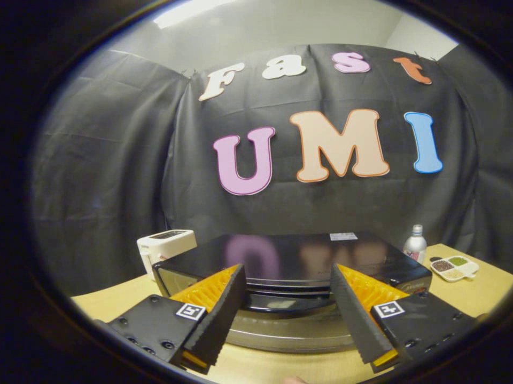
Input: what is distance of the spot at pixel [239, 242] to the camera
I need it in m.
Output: 0.314
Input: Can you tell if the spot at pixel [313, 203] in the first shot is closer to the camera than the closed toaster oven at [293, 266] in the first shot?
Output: no
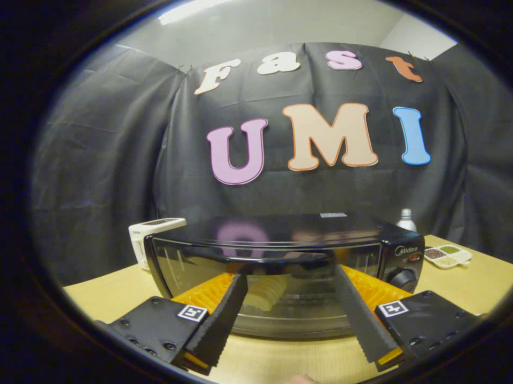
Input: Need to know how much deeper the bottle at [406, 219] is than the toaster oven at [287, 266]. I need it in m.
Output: 0.187
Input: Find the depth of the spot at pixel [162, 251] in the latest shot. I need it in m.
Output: 0.187
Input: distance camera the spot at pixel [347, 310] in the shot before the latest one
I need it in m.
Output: 0.072
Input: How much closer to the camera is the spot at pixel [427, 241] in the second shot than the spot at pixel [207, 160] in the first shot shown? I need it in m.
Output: 0.389
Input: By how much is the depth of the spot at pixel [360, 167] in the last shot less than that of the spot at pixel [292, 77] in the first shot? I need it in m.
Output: 0.098
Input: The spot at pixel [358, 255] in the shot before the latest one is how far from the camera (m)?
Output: 0.182
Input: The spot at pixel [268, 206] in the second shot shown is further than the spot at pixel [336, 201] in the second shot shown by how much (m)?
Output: 0.089
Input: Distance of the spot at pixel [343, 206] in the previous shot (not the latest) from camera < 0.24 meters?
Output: no
